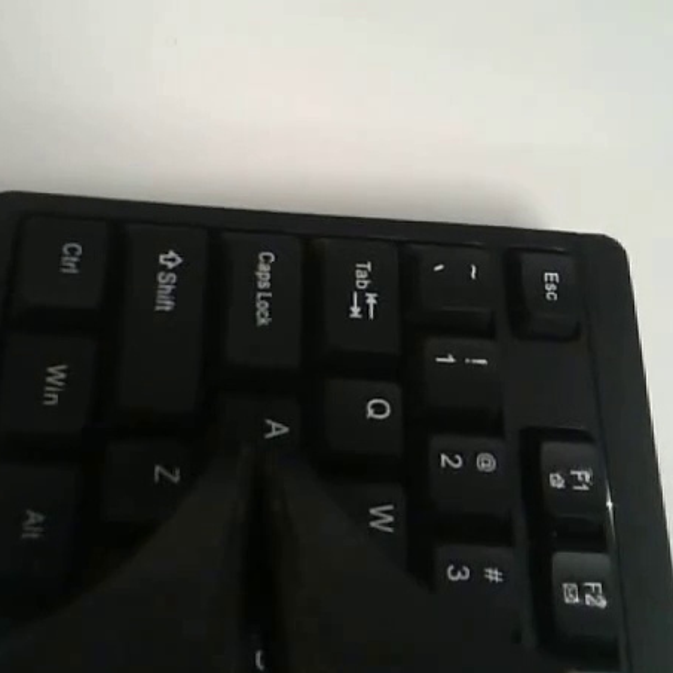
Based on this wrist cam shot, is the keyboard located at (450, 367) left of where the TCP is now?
No.
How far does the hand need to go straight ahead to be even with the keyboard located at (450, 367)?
Roughly 2.5 cm.
